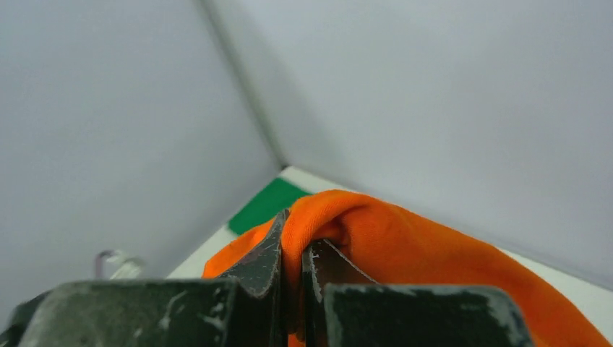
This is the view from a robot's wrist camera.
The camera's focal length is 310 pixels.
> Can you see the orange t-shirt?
Yes.
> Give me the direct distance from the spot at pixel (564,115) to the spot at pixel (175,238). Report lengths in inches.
It's about 38 inches.
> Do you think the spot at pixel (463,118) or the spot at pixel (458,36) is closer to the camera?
That would be the spot at pixel (458,36).
